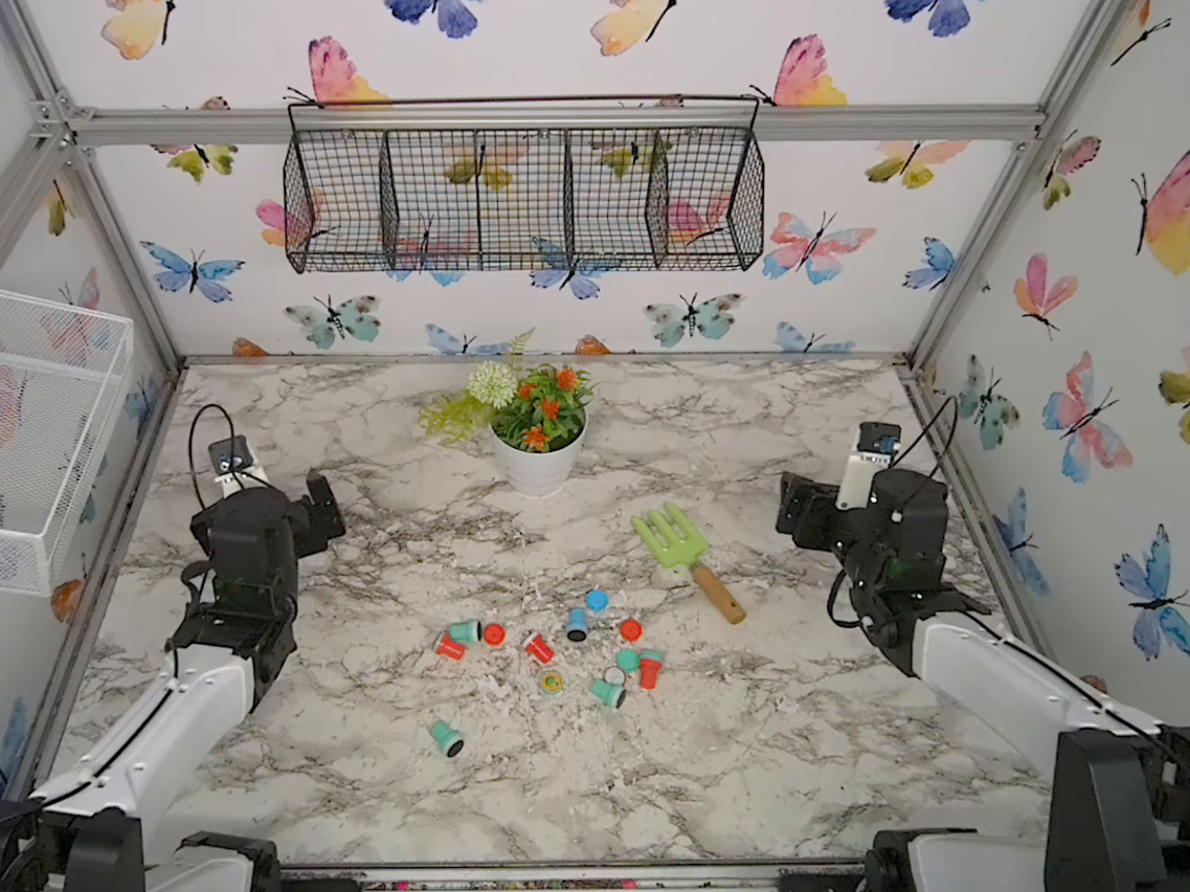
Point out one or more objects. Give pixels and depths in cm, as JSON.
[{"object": "white pot with flowers", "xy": [534, 416], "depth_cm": 97.2}, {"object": "green stamp lying apart", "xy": [447, 740], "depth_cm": 84.8}, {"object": "green stamp", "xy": [612, 696], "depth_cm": 87.6}]
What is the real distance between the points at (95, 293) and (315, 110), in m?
0.406
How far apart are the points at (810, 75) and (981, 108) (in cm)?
21.6
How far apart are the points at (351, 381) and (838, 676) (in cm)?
78.2
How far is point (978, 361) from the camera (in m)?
1.138
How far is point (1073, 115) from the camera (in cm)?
92.9
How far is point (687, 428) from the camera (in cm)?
114.7
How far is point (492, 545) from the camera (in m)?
1.021
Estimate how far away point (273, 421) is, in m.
1.166
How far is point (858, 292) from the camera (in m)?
1.166
